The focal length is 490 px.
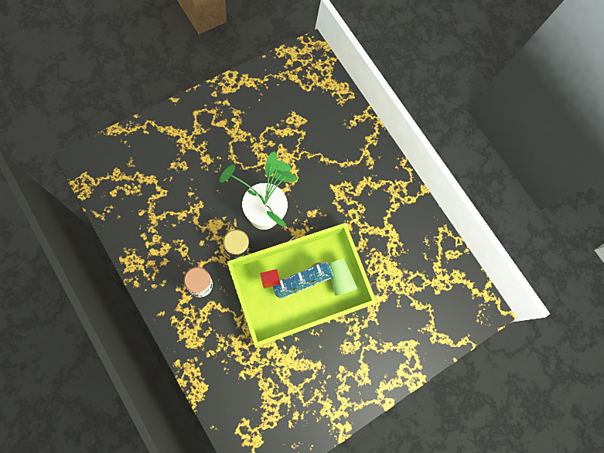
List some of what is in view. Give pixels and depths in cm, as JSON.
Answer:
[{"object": "cup", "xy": [342, 277], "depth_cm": 146.8}, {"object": "can", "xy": [198, 281], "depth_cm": 138.6}, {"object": "block", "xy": [270, 278], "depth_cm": 143.4}, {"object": "box", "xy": [303, 280], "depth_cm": 143.7}]

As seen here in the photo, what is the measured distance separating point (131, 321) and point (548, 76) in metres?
1.88

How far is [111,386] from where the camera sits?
1.95 metres

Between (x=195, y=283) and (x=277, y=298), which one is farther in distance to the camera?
(x=277, y=298)

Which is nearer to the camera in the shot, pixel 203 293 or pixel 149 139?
pixel 203 293

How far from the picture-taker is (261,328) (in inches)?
58.11

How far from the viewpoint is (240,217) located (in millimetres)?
1561

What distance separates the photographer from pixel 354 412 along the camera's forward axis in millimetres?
1445

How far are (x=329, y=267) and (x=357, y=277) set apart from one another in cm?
13.6

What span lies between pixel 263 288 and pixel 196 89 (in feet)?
2.34

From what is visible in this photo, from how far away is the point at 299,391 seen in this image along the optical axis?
144.3cm

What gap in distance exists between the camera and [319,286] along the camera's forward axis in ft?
5.01

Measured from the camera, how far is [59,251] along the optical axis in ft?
4.72

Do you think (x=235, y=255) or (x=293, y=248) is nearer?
(x=235, y=255)

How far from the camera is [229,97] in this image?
1666mm

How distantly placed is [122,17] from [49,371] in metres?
1.65

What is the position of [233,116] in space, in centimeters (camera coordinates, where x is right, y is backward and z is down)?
(-22.8, -165.0, -37.0)

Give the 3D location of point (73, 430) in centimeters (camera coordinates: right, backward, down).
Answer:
(-88.3, -189.5, 78.6)
